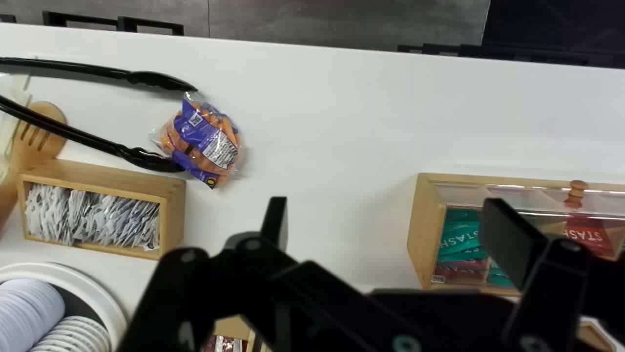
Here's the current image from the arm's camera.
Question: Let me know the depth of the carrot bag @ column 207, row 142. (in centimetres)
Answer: Around 43.8 centimetres

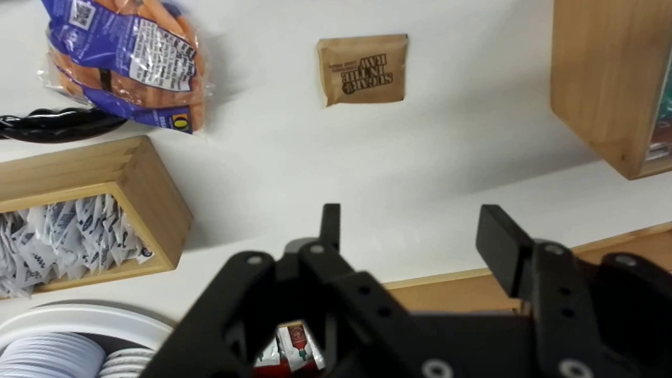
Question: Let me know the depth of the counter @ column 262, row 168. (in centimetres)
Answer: Around 34.1 centimetres

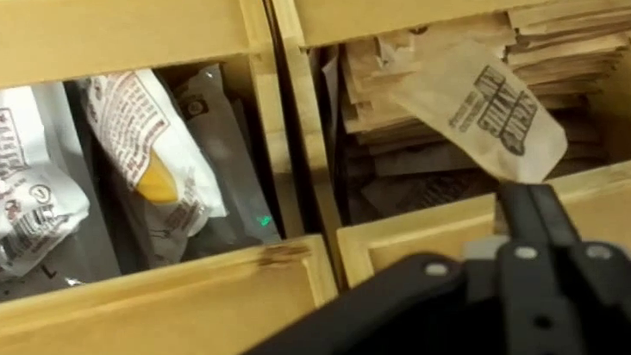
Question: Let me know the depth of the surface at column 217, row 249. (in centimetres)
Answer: Around 25.2 centimetres

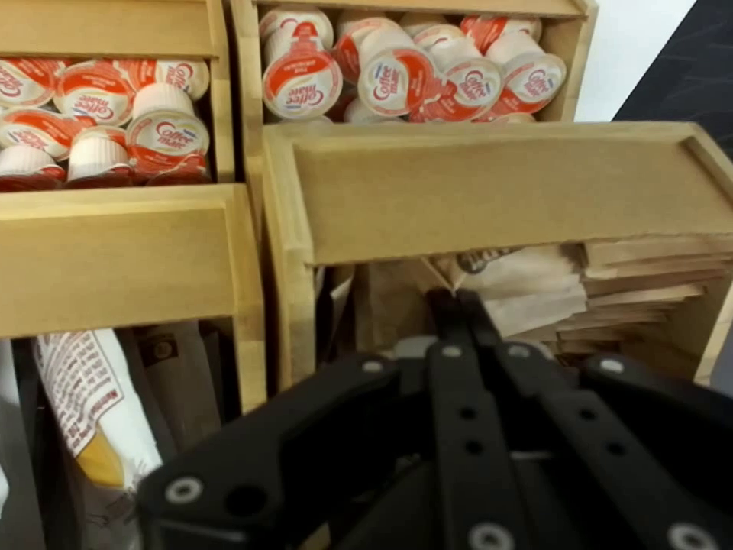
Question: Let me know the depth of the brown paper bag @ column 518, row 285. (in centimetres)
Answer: Around 18.1 centimetres

